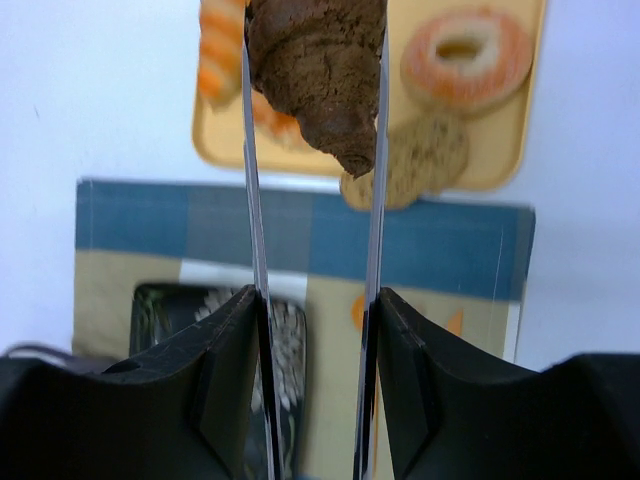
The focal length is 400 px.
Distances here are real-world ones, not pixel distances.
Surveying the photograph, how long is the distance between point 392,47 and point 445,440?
35.4 centimetres

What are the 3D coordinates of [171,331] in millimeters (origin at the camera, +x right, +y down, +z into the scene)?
(-148, 95, 400)

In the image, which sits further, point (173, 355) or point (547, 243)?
point (547, 243)

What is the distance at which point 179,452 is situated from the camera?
0.07 meters

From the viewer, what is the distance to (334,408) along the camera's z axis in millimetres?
371

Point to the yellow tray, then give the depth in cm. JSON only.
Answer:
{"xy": [225, 150], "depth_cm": 39.5}

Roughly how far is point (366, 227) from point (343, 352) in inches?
4.65

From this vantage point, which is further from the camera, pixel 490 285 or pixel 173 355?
pixel 490 285

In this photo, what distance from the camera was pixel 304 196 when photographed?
0.38m

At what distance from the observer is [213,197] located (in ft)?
1.32

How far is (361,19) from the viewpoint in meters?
0.15

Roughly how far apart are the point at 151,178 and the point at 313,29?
32.8 cm

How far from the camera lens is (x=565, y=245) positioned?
0.32m

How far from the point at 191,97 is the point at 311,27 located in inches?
11.75

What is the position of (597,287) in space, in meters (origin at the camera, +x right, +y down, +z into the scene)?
(0.223, 0.039, 0.310)

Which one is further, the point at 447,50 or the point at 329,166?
the point at 329,166

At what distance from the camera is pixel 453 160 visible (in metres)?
0.31

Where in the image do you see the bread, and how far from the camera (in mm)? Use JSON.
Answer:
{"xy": [325, 111], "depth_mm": 160}

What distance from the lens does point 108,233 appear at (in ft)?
1.44
